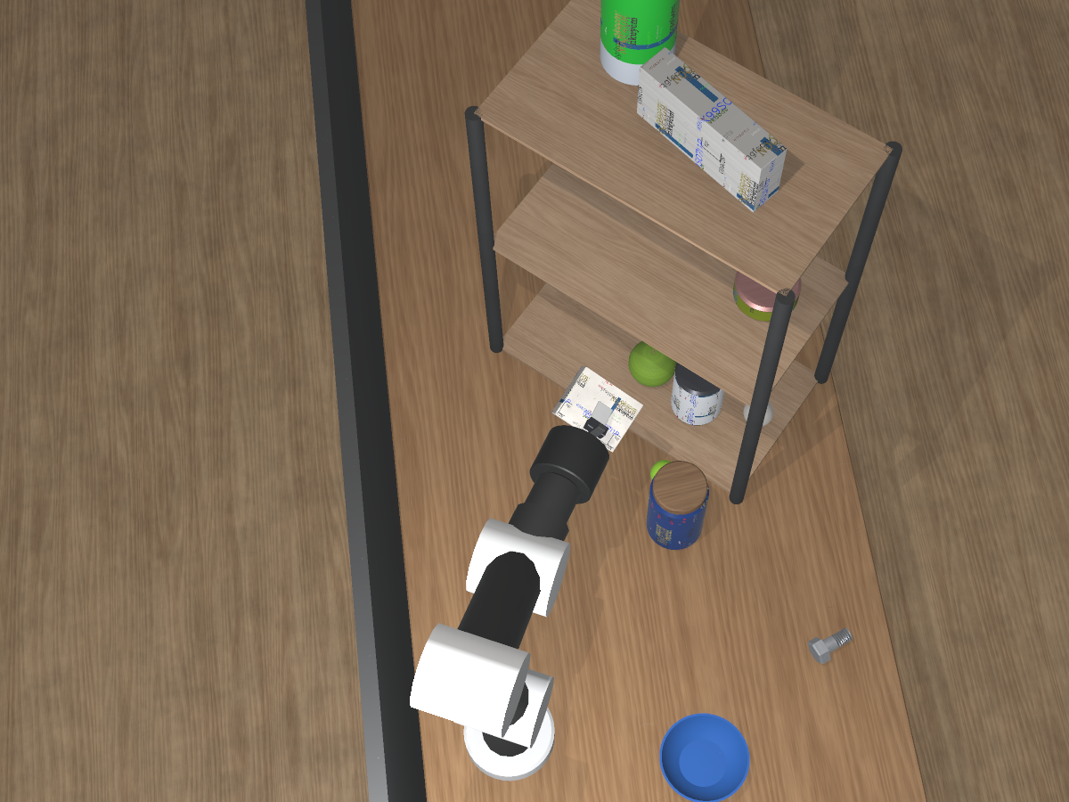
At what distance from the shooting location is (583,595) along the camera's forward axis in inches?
88.92

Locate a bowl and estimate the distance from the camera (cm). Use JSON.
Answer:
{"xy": [704, 757], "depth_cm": 215.6}

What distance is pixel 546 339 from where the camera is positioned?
7.944 feet

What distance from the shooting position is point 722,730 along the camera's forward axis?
215.5 centimetres

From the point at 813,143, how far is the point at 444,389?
2.499ft

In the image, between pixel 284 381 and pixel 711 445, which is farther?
pixel 284 381

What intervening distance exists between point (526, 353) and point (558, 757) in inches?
23.69

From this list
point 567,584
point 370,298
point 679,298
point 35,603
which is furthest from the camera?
point 35,603

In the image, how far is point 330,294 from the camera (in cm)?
197.4

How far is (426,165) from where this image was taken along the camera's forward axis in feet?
8.40

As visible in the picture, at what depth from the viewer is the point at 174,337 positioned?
324.0 centimetres

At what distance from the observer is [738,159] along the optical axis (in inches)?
69.15

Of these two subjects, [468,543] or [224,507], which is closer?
[468,543]

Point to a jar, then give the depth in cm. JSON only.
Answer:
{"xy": [677, 505], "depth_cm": 215.1}

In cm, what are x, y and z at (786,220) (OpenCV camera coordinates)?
(28.0, -20.1, 180.7)

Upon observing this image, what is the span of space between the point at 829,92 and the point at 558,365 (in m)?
1.35

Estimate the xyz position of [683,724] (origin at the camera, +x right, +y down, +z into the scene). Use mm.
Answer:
(198, 428, 2151)

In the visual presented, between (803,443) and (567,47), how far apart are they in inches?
28.90

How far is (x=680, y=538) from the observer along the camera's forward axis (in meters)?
2.23
